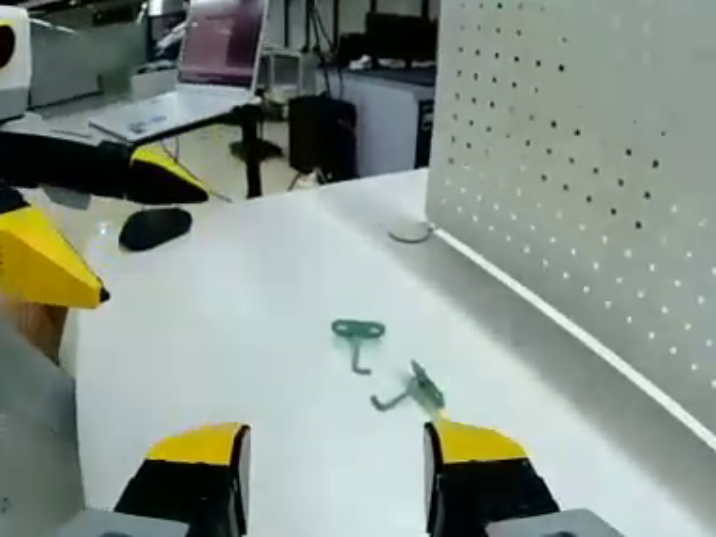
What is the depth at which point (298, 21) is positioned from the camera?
185.25 inches

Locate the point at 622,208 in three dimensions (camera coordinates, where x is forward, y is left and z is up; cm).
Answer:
(26.9, -21.5, 4.4)

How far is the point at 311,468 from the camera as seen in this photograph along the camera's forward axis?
0.229 metres

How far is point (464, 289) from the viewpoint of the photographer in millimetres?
401

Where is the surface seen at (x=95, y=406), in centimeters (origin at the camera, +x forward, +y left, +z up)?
(24.3, 19.7, -11.0)

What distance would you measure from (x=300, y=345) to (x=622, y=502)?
282mm

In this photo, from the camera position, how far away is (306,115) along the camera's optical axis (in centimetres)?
251.6

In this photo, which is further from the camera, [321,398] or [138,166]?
[321,398]

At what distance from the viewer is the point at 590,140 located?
0.278m

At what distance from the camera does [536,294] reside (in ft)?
1.237

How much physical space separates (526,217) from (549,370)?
0.487 feet

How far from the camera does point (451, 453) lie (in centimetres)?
8.8

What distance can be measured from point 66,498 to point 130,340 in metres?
0.163

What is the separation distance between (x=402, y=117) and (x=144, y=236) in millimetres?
2024

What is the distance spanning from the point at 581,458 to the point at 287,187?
2550 mm

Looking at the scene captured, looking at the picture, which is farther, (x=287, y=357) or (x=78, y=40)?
(x=78, y=40)

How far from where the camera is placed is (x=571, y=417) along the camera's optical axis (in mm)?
261

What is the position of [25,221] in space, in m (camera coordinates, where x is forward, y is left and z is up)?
(0.094, 0.106, 0.013)

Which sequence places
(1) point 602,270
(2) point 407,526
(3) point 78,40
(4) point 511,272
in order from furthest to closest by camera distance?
(3) point 78,40, (4) point 511,272, (1) point 602,270, (2) point 407,526

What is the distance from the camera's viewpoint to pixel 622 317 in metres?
0.289

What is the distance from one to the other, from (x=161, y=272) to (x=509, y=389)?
14.28 inches

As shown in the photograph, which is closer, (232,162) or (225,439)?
(225,439)

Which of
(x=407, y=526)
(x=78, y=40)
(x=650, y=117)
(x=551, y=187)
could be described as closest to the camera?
(x=407, y=526)
